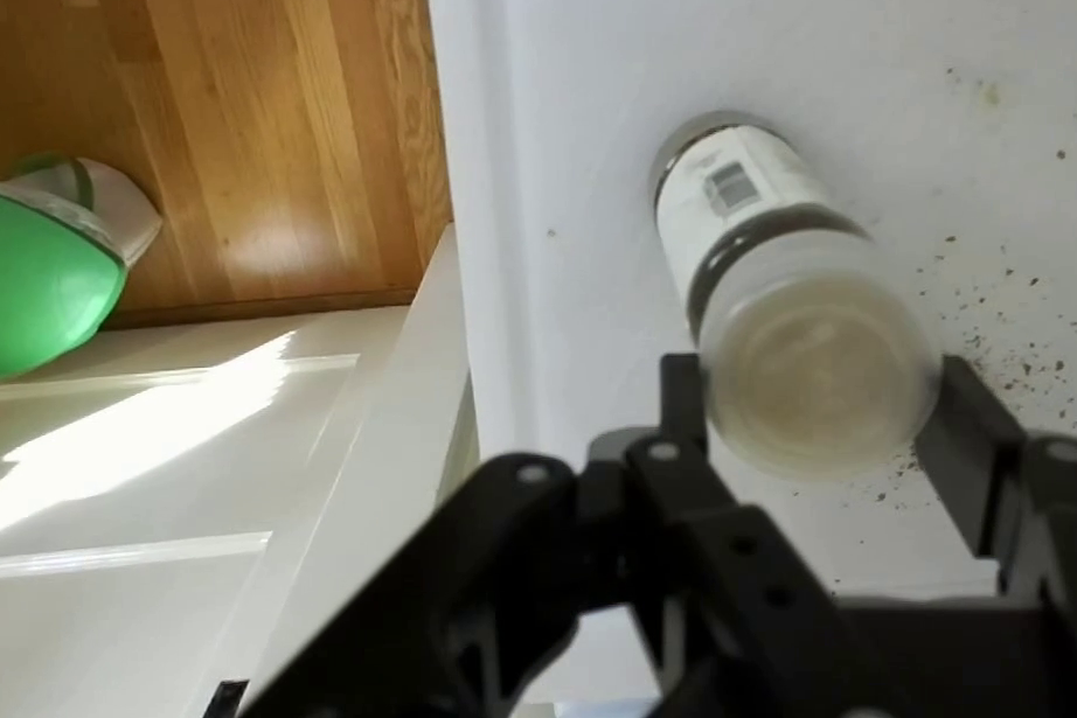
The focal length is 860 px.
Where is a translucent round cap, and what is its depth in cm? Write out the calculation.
Location: (818, 354)
Edges: (745, 255), (872, 465)
Size in pixels = √((872 − 745)² + (465 − 255)²) = 245 px
True size ≈ 4.7 cm
Depth = focal length × true size / size in pixels = 860 × 4.7 / 245 = 16.5 cm
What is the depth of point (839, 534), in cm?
32.5
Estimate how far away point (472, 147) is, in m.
0.25
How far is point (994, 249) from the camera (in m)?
0.28
